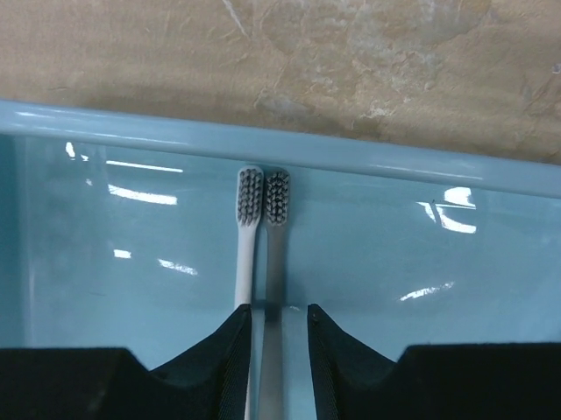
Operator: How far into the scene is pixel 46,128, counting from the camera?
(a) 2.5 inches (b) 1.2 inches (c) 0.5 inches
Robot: a
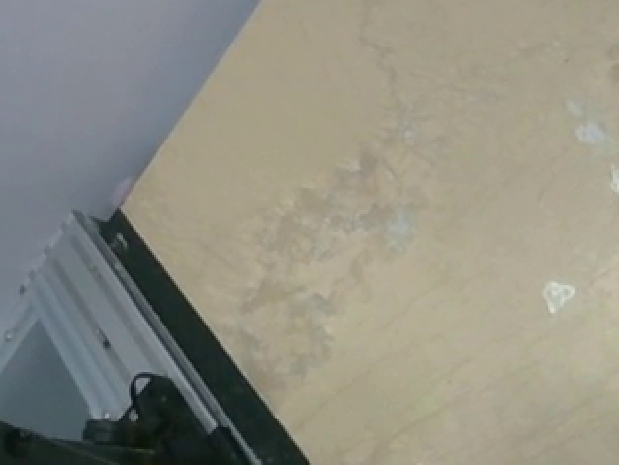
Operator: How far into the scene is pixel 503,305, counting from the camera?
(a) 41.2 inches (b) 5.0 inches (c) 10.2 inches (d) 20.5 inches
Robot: d
